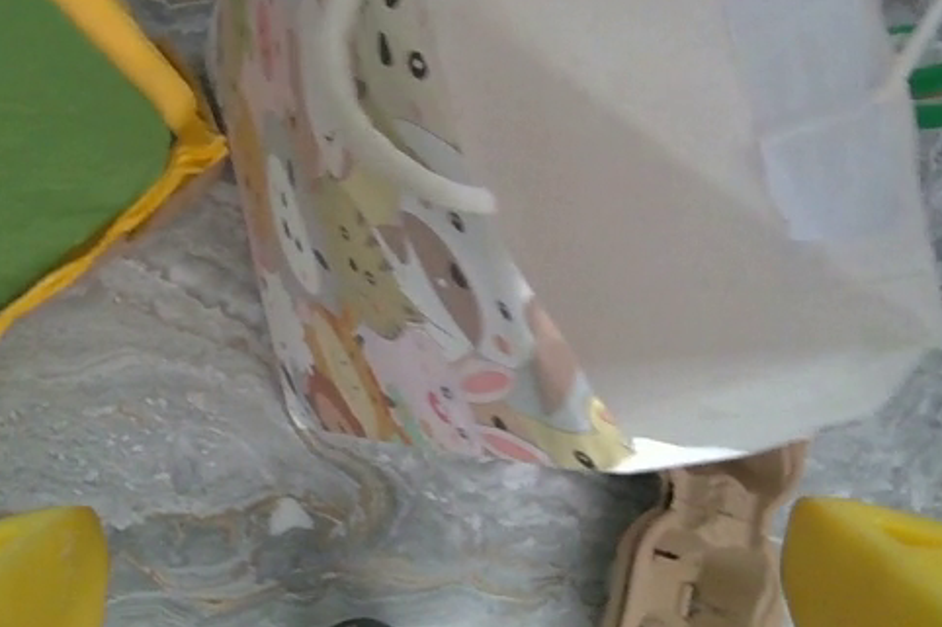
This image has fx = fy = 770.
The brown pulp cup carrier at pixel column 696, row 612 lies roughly 429 millimeters from the fingertips.
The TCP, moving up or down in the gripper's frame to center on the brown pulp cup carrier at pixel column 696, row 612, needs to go 313 millimeters down.
